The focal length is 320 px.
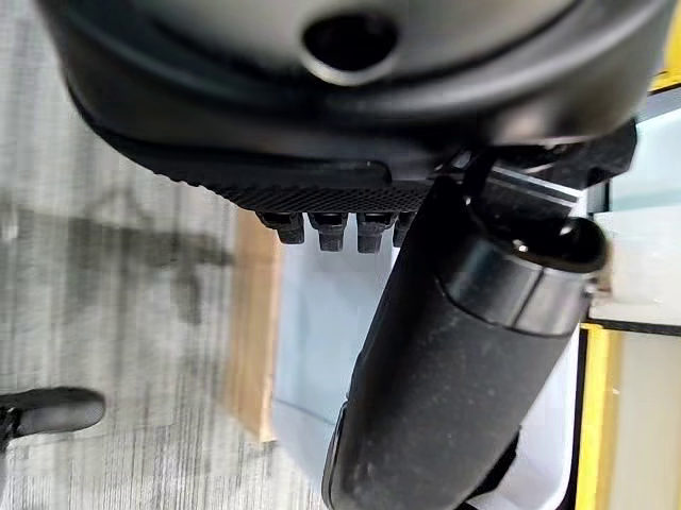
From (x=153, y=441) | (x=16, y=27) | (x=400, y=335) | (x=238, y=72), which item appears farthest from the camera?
(x=153, y=441)

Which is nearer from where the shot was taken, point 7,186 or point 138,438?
point 7,186

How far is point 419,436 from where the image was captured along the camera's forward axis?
0.079 meters

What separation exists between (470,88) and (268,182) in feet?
0.138

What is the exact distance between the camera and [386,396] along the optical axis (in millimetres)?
79

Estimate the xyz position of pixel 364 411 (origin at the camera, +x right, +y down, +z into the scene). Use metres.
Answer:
(0.002, 0.038, 0.085)

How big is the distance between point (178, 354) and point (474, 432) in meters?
0.630

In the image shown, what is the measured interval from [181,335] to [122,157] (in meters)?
0.313

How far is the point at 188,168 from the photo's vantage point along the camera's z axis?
66mm

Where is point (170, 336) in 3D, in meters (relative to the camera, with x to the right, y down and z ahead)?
(-0.333, 0.122, 0.578)

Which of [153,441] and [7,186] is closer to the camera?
[7,186]

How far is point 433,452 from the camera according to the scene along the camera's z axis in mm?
80

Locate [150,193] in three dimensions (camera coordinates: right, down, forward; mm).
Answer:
(-350, -125, 548)

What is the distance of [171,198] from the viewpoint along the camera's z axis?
567 mm

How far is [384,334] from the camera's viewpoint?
0.257ft

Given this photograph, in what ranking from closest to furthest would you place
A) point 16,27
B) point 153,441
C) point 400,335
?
point 400,335, point 16,27, point 153,441

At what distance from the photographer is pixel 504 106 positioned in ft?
0.160

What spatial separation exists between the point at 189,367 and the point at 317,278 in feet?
1.175

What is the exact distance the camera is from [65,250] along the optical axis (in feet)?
1.596

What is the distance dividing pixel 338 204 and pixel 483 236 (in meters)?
0.047

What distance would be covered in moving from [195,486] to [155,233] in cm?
47.7

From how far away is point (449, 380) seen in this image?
7.2 cm

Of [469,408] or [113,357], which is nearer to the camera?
[469,408]
